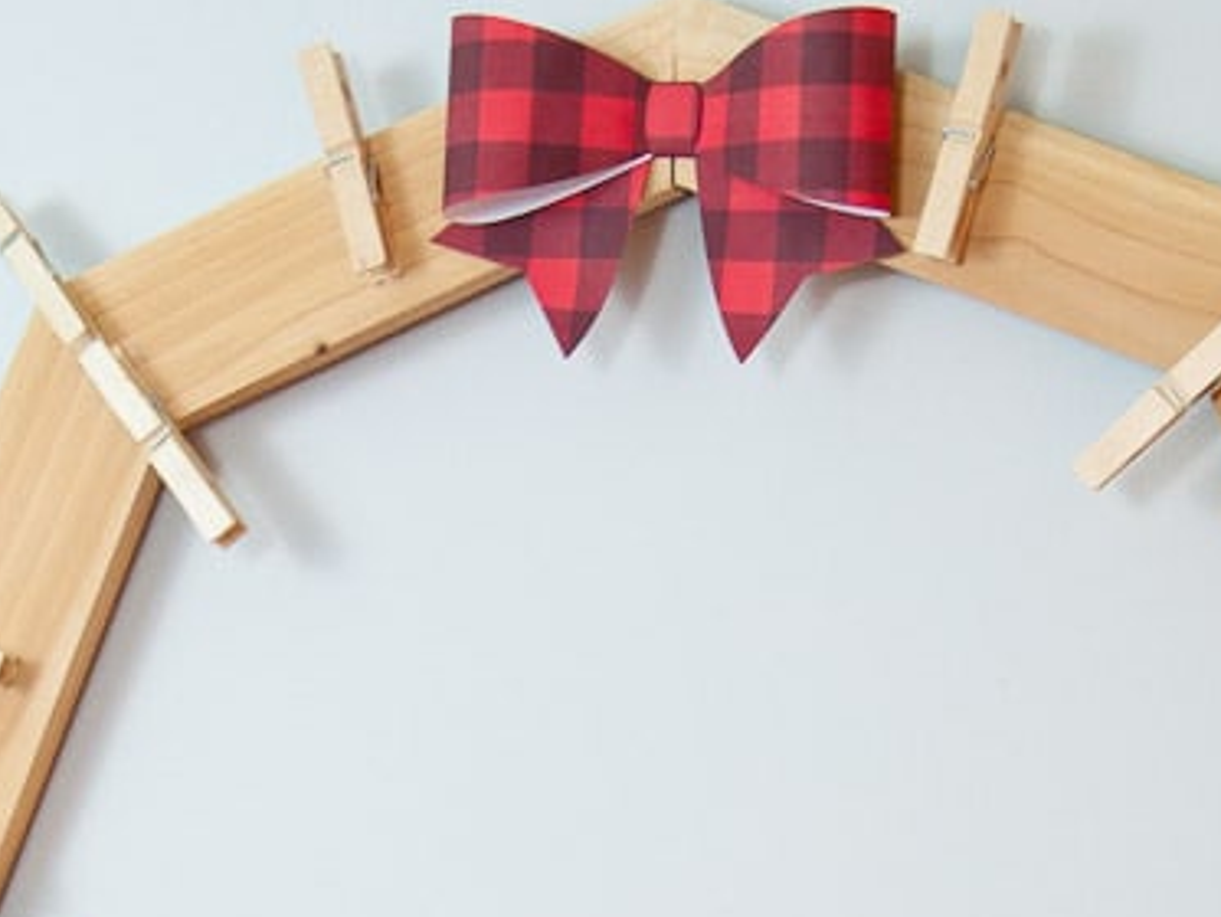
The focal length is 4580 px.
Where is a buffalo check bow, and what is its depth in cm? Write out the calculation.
Location: (620, 119)
Opposite edges: (446, 168), (892, 152)
Size in pixels = √((892 - 446)² + (168 - 152)²) = 446 px
Physical size ≈ 14.9 cm
Depth = focal length × physical size / size in pixels = 4580 × 14.9 / 446 = 153.0 cm
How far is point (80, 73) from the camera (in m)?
1.63
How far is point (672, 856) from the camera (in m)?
1.58
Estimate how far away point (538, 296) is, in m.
1.55
